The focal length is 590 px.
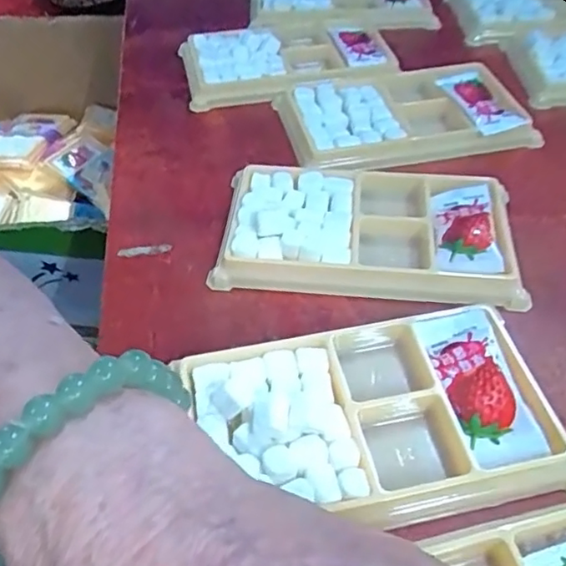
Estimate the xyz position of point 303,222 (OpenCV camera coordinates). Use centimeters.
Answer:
(1.0, -2.8, 27.5)

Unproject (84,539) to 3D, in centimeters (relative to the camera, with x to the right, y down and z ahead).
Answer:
(-4.2, 5.4, 12.3)

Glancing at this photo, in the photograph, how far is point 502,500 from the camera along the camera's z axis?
0.195 m

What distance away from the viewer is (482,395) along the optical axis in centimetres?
21.1

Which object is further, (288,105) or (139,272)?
(288,105)

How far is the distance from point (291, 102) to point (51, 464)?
26.5 centimetres

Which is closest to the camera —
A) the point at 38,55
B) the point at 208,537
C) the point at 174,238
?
the point at 208,537

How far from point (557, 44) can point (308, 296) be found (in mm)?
268

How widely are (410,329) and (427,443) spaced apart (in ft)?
0.144

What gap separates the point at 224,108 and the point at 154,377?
0.235 metres

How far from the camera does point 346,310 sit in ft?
0.846

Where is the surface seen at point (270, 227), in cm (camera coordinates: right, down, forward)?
(-0.6, -2.5, 26.8)

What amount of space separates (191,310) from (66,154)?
1.680ft

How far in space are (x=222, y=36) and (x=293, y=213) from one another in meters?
0.185

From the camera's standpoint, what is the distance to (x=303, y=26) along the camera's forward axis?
417 mm

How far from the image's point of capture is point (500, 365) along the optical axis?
21.6 centimetres

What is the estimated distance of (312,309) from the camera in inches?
10.22

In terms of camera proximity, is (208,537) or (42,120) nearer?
(208,537)

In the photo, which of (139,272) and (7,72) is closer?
(139,272)

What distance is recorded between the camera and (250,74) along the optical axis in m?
0.366

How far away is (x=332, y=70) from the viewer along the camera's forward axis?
37.5 centimetres

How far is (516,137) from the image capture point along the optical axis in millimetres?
327

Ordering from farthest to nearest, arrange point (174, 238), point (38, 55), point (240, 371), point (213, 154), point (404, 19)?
1. point (38, 55)
2. point (404, 19)
3. point (213, 154)
4. point (174, 238)
5. point (240, 371)
